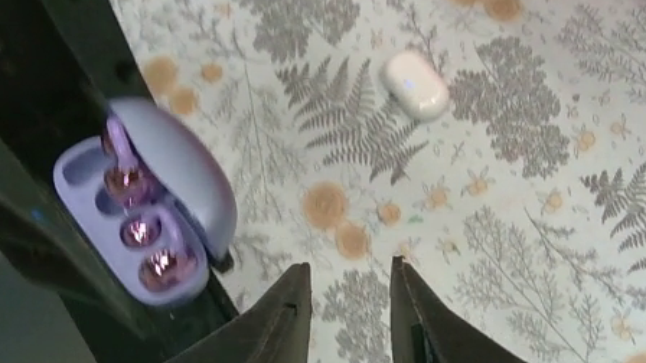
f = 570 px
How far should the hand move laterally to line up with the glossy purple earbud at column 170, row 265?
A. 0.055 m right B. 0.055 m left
B
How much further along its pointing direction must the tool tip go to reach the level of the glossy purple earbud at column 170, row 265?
0.015 m
